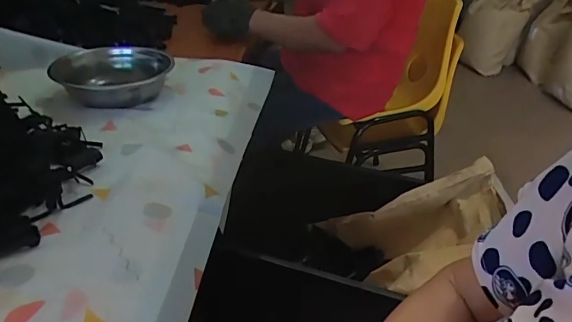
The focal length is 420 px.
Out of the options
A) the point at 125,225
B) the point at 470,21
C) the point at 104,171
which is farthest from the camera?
the point at 470,21

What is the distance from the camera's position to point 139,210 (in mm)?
490

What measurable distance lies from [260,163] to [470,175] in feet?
1.641

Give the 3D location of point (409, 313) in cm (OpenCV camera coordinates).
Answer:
(9.9, 12.3, 34.2)

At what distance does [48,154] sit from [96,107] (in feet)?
0.541

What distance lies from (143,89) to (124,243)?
342mm

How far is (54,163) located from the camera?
1.817 feet

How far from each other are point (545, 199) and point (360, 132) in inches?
34.87

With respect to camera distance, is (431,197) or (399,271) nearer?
(399,271)

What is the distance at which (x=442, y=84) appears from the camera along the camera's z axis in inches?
44.06

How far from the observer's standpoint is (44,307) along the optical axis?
0.385 m

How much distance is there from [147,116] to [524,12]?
2122mm

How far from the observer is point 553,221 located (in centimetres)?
26.1

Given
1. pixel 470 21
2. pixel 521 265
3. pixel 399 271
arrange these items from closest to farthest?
pixel 521 265, pixel 399 271, pixel 470 21

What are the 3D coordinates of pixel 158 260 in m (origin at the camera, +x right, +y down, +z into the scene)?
(-0.132, 0.103, 0.439)

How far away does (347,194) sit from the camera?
3.537 feet

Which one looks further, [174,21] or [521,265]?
[174,21]

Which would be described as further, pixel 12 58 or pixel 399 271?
pixel 399 271

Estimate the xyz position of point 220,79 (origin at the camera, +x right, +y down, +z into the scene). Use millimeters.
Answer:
(-130, -163, 846)

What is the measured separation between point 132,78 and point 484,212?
77.9cm

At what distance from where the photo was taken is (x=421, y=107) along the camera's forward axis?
1177 mm

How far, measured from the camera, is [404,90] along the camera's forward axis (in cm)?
113.0

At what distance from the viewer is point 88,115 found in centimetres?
66.6
